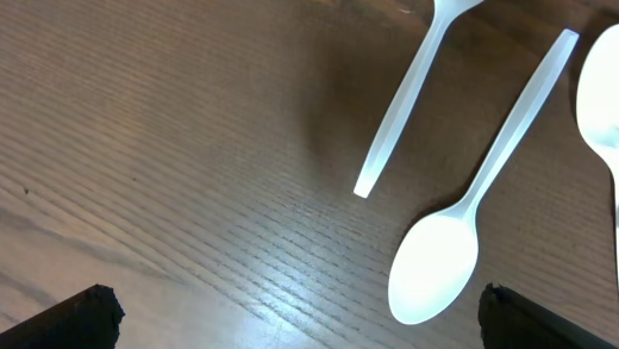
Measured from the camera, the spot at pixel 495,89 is 20.2cm away.
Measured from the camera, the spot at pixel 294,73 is 21.6cm away.
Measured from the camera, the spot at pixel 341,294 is 21.7cm away.
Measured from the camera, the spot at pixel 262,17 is 21.8cm away.
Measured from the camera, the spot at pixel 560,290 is 20.0cm away.
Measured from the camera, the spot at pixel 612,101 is 18.6cm away.
